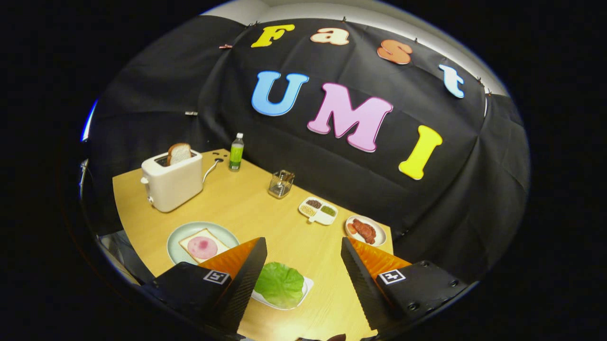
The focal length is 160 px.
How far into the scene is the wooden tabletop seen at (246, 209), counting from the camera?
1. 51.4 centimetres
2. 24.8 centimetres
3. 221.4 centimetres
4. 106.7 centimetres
1
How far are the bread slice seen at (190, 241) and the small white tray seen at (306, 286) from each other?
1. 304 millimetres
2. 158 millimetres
1
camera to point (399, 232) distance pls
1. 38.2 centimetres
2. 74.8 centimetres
2
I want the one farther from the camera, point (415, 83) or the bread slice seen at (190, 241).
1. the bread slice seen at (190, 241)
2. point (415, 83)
2
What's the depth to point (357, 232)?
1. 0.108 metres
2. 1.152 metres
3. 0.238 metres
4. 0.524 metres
4
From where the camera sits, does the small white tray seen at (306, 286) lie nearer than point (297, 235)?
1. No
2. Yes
2
